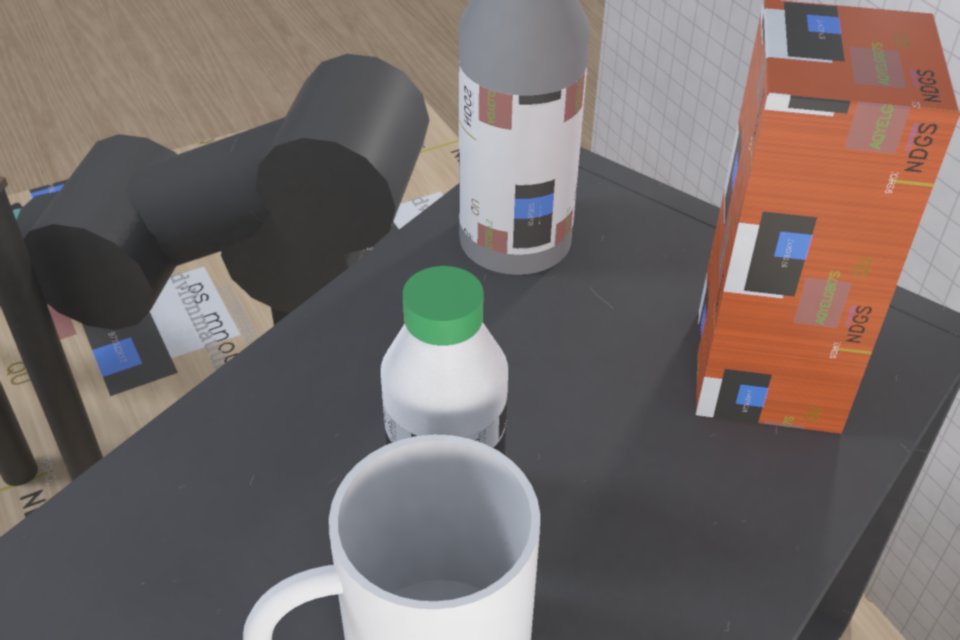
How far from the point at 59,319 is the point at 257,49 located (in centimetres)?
162.9

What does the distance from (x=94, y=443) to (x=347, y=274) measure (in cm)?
33.7

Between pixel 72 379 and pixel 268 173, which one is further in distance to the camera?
pixel 72 379

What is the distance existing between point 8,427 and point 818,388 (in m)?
0.618

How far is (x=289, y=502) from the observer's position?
0.506 metres

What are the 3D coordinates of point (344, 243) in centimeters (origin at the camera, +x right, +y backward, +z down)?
(-9.4, -75.8, -5.3)

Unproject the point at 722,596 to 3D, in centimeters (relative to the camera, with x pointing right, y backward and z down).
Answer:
(10.4, -47.3, 11.9)

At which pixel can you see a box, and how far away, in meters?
(819,208), 0.448 meters

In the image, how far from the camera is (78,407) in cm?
80.9

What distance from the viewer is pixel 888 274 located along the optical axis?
466mm

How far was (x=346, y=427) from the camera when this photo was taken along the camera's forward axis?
1.767 feet

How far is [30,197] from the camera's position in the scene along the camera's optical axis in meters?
1.153

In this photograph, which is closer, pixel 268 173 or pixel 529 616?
pixel 529 616

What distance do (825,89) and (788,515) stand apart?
0.197m

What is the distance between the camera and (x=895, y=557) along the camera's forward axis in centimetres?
123.8

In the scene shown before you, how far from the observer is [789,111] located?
41.9 centimetres

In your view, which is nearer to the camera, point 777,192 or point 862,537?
point 777,192

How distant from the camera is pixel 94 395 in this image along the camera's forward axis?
0.957 metres
